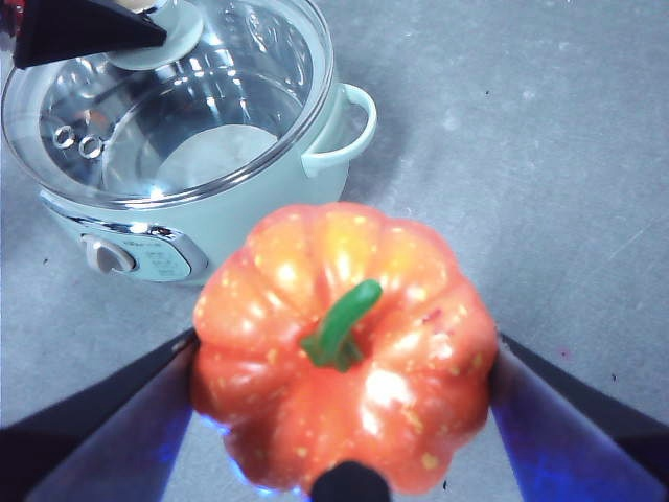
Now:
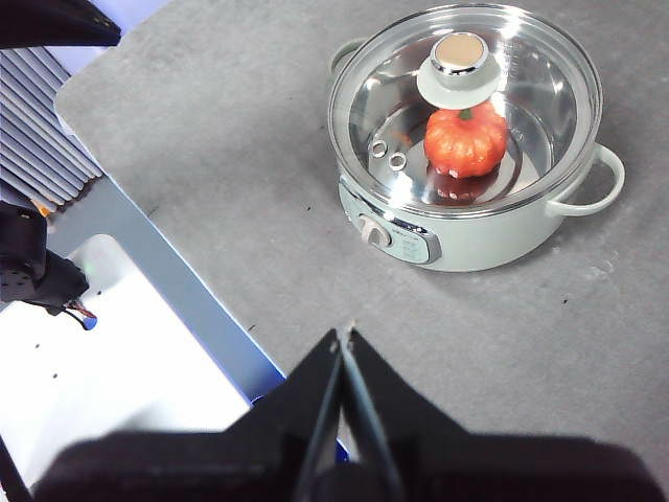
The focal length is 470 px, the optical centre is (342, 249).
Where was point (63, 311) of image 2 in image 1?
out of view
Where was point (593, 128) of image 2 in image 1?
[328, 64]
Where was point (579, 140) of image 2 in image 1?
[319, 81]
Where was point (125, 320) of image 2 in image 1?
out of view
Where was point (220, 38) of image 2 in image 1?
out of view
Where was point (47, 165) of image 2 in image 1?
out of view
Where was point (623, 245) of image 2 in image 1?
[415, 199]
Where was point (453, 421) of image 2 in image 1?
on the gripper
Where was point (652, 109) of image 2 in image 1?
[405, 63]
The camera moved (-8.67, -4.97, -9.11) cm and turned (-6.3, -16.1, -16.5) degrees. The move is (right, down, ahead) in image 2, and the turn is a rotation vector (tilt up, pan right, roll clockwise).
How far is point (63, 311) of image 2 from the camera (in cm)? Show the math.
In image 1: out of view, so can't triangulate
Depth: about 56.1 cm
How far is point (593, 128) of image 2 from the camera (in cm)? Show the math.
In image 1: (328, 64)
Lens distortion: small
Corrected for the turn = (328, 64) rotated by (6.3, 16.1, 16.5) degrees = (532, 15)
Parallax in y = 15 - 128 = -113 px
Pixels from centre = 15 - 249 = -234 px
Depth = (focal length * move down - pixels from centre * move ahead) / parallax = (470 * (-4.97) - (-234) * (-9.11)) / (-113) = (-2335.9 - 2131.74) / (-113) = -4467.64 / (-113) = 39.5 cm
